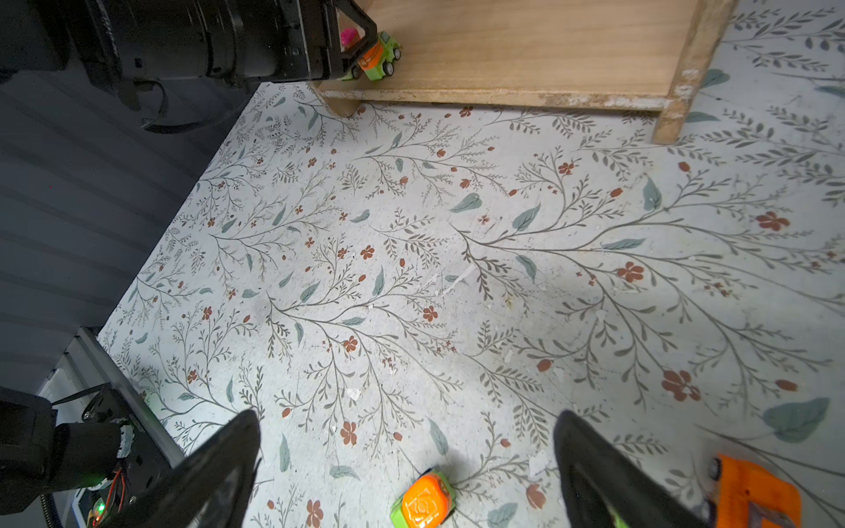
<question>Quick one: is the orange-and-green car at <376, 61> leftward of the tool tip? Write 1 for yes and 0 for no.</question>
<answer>1</answer>
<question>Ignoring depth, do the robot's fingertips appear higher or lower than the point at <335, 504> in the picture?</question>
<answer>Higher</answer>
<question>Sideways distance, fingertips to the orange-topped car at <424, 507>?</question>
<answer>0.5 inches right</answer>
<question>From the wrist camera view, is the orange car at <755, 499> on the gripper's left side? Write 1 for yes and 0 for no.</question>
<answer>0</answer>
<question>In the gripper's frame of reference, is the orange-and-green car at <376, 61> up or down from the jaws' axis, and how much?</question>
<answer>4.7 inches up</answer>
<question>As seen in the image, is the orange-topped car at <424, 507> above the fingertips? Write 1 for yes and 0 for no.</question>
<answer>0</answer>
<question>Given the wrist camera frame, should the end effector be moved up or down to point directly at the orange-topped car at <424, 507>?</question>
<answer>Down</answer>
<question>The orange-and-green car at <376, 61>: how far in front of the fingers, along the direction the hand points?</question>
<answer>12.5 inches</answer>
